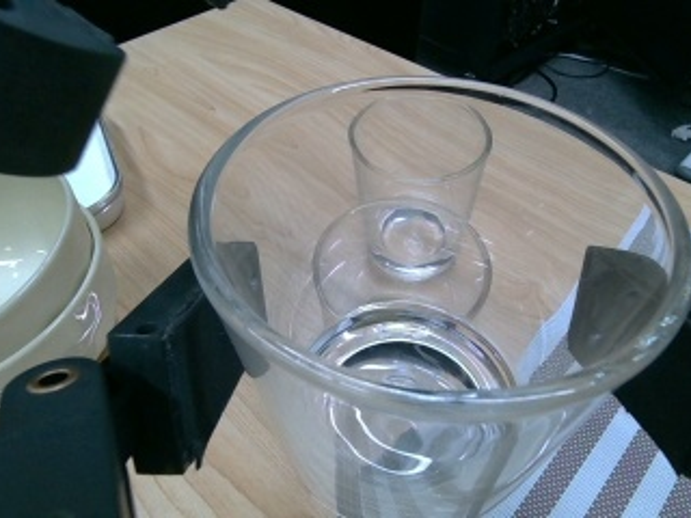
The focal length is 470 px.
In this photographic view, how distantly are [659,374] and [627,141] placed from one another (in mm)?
1551

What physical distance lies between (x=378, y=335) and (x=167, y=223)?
0.246 meters

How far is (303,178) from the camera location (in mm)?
90

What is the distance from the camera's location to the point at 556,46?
1.616m

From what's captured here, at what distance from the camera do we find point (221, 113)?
0.411m

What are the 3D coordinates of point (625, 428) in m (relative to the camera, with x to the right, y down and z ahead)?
(0.134, 0.081, 0.215)

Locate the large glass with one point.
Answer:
(430, 324)

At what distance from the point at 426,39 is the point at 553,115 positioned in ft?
5.086

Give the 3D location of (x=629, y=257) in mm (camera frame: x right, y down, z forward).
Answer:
(47, 0, 73)

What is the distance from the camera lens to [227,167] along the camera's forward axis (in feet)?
0.244

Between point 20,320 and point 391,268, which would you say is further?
point 20,320

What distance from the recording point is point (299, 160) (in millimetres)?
88

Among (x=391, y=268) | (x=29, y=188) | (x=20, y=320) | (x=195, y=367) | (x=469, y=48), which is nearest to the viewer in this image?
(x=195, y=367)

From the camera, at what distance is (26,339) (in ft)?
0.631

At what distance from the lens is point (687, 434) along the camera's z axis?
0.065 meters

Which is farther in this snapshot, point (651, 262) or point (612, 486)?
point (612, 486)

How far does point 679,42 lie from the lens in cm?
125.4
